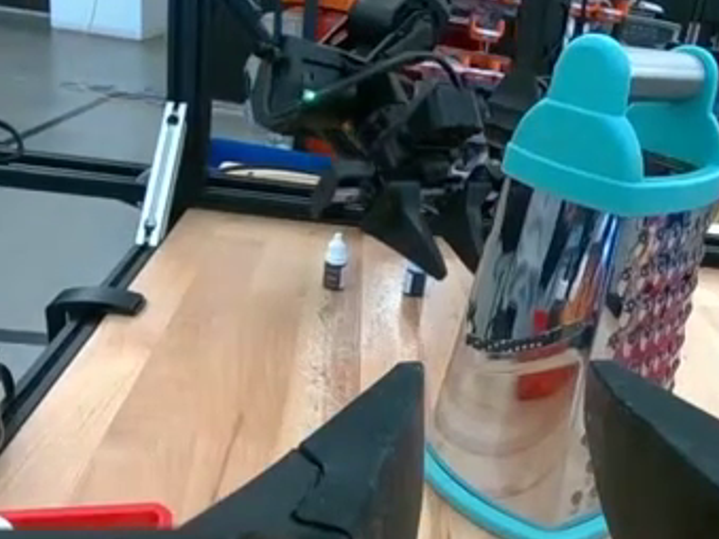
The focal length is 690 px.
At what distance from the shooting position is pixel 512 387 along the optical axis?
1.126 feet

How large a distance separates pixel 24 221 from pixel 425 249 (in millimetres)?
2666

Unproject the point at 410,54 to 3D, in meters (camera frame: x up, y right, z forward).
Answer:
(0.169, 0.041, 0.540)

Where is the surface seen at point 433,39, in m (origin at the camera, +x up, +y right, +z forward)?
(0.193, 0.063, 0.571)

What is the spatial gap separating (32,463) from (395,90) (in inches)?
14.48

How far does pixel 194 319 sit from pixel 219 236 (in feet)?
0.56

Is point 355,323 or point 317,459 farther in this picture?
point 355,323

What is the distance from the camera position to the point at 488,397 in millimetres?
355

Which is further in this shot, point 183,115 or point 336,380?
point 183,115

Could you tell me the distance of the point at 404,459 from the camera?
8.0cm

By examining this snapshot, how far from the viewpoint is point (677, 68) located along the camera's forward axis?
325 mm

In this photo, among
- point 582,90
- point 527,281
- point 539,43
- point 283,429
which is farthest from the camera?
point 539,43

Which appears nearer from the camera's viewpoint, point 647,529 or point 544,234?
point 647,529

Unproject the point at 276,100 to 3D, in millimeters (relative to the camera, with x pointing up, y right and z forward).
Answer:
(129, -62, 538)

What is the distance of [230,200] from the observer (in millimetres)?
742

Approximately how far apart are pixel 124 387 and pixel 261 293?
6.43 inches

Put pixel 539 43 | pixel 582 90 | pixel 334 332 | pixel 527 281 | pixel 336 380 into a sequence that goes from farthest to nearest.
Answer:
pixel 539 43 > pixel 334 332 > pixel 336 380 > pixel 527 281 > pixel 582 90

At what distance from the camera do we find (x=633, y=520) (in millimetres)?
82

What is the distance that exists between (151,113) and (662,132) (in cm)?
400.3

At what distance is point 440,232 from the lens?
579 millimetres

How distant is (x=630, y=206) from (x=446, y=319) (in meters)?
0.29

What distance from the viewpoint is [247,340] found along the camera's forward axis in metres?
0.51

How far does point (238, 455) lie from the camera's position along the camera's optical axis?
394 millimetres
